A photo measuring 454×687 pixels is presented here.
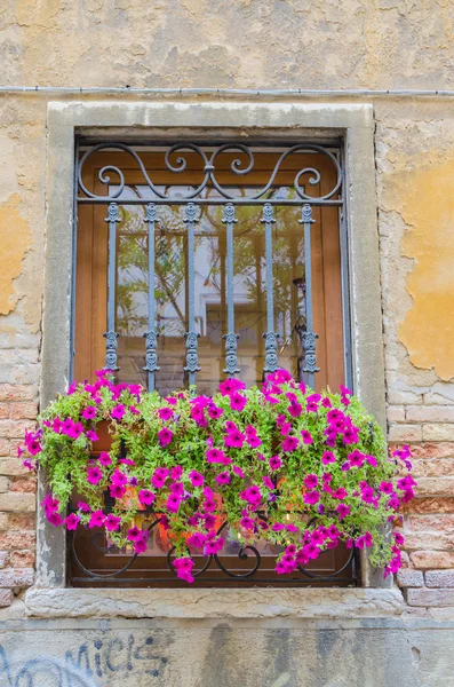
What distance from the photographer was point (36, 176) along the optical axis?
144 inches

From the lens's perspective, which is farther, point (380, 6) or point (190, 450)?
point (380, 6)

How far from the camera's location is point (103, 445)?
11.6ft

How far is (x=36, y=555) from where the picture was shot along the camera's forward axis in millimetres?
3393

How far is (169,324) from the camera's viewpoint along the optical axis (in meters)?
3.83

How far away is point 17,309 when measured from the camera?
356 cm

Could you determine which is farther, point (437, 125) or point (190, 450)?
point (437, 125)

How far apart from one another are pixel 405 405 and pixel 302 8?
6.28 ft

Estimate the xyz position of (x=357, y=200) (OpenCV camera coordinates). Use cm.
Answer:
(59, -64, 367)

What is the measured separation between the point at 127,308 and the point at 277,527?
1.28 metres

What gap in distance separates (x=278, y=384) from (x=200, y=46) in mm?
1641

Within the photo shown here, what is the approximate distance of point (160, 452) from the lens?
3199mm

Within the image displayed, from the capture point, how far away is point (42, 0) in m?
3.78

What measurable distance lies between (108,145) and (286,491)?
70.4 inches

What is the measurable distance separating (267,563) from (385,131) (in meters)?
2.04

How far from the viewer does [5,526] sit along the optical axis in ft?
11.2

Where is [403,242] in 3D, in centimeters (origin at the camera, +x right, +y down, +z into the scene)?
(79, -46, 367)

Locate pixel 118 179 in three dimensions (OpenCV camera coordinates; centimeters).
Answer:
(-52, -78, 386)

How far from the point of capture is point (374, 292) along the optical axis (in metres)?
3.61

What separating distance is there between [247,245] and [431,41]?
1.28m

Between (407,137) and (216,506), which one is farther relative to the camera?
(407,137)
